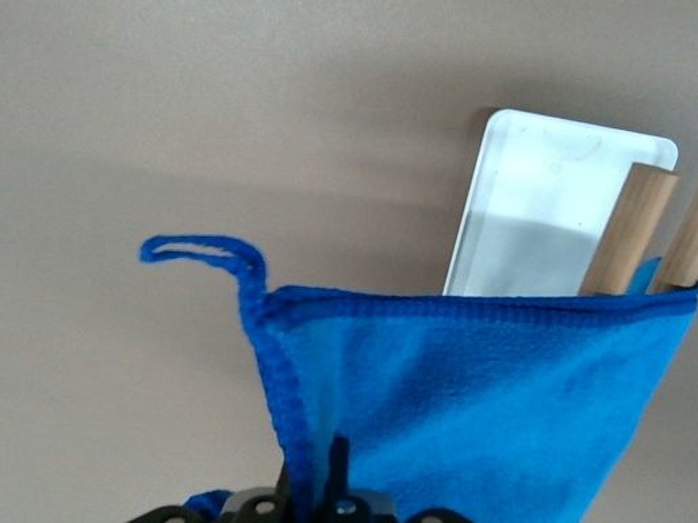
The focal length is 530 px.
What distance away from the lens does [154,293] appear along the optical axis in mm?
358

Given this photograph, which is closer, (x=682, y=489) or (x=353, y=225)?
(x=353, y=225)

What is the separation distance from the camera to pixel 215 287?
1.156ft

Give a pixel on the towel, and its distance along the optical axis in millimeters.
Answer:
(482,393), 170 millimeters

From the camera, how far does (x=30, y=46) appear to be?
0.310m

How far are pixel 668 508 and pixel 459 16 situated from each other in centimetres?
37.9

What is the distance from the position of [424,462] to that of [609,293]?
92 millimetres

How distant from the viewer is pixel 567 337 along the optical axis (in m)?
0.183

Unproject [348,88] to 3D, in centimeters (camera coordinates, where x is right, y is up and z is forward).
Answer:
(0.0, 9.8, 30.3)

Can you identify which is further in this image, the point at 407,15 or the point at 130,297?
the point at 130,297

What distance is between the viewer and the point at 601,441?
21.0cm

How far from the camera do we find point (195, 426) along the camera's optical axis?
15.49 inches

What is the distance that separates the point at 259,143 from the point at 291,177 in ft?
0.090

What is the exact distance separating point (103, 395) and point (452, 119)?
318 mm

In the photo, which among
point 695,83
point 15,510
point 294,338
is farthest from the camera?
point 15,510

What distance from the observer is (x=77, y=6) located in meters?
0.300

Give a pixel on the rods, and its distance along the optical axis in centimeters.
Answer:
(644, 219), 18.0 centimeters

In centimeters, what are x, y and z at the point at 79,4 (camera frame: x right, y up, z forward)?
(-15.1, 14.4, 30.0)

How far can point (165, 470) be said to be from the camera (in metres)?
0.411
